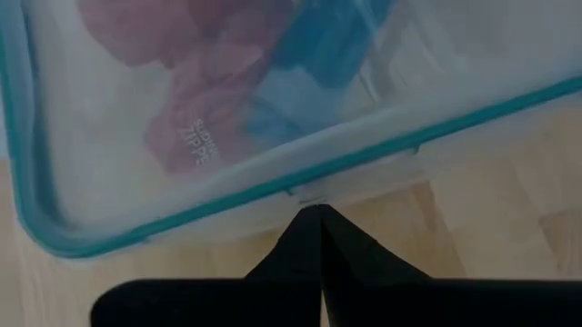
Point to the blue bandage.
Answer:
[305,74]

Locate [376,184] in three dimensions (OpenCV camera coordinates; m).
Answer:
(0.047, 0.011, 0.167)

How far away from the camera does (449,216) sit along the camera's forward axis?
16.3 cm

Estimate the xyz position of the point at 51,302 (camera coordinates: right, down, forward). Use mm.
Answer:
(-156, 88, 188)

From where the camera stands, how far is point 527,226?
15.7 centimetres

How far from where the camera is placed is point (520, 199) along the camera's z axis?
16.0 centimetres

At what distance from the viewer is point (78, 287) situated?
0.613ft

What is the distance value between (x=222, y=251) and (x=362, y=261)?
0.128 meters

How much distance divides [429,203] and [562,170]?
7.3 cm

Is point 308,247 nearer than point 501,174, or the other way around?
point 308,247

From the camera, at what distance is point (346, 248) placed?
2.80 inches

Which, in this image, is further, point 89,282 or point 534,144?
point 89,282

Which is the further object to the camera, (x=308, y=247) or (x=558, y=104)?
(x=558, y=104)

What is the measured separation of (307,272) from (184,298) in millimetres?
30

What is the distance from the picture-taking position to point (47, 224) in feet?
0.555

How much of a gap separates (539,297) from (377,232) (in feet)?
0.438

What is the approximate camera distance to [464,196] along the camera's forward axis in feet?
0.538

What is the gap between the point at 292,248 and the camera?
70 millimetres
